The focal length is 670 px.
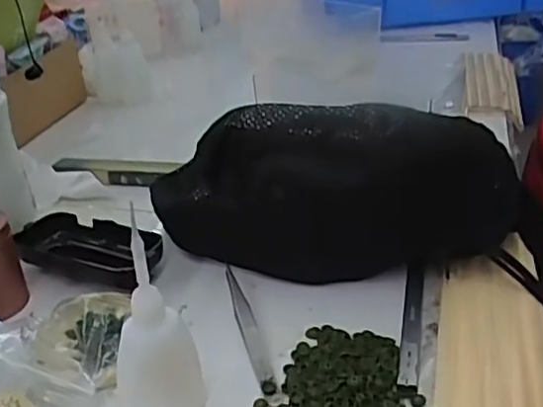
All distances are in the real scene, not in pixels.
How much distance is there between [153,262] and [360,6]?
1.904 ft

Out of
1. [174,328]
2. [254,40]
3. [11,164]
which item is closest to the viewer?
[174,328]

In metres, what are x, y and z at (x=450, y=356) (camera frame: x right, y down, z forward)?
(0.100, 0.086, 0.376)

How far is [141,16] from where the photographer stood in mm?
1050

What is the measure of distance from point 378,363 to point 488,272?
12.1cm

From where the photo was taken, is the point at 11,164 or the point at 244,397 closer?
the point at 244,397

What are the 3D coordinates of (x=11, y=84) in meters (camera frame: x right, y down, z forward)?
(-0.265, -0.122, 0.672)

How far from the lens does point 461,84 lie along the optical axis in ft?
2.207

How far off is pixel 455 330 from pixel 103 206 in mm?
327

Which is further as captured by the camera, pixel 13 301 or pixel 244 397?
pixel 13 301

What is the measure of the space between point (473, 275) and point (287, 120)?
6.73 inches

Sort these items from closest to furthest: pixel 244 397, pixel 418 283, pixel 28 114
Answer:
pixel 244 397
pixel 418 283
pixel 28 114

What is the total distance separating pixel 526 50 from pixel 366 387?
259.3 cm

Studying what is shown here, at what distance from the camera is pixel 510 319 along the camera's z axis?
1.351ft

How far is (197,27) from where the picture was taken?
1003 mm

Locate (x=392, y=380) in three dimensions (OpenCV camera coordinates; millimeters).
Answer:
(65, 96, 363)

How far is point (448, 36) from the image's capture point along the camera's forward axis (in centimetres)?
97.7

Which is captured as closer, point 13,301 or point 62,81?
point 13,301

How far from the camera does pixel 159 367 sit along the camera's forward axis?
33.5 centimetres

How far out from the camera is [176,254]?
0.488m

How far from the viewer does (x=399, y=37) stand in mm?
986

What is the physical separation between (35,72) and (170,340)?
16.87 inches

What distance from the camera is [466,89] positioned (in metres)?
0.694
